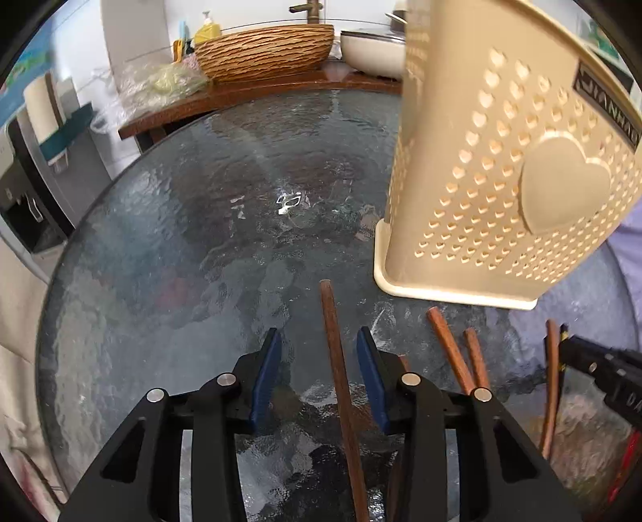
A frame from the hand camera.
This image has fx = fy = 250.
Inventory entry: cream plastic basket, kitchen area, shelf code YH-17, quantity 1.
### So how far away from us is point column 233, row 227 in this picture?
about 17.7 centimeters

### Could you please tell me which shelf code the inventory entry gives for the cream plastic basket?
The inventory entry gives the shelf code as YH-17.

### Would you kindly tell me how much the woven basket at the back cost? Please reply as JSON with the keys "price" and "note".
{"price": null, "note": "The photo can't show what the basket cost."}

### In this image, is the wooden counter seen at column 249, row 94 over 20 centimeters away from the camera?
yes

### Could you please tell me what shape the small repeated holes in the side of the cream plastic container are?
Small hearts

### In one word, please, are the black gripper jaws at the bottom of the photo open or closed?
Open

### Measure how far the round table seen at column 168, row 249 and the brown chopstick seen at column 336, row 361 are from each other.
about 14.9 centimeters

